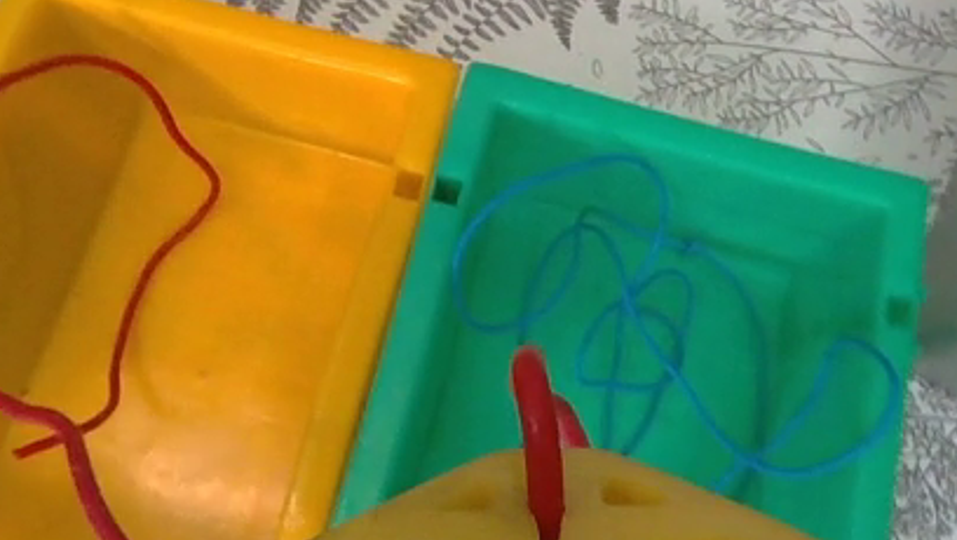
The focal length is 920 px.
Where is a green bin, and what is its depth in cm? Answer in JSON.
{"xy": [845, 231], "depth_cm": 24.7}
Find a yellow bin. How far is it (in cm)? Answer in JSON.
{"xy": [282, 266], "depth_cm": 28.9}
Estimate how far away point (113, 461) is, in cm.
26.8
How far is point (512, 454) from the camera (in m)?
0.088
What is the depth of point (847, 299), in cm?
23.7
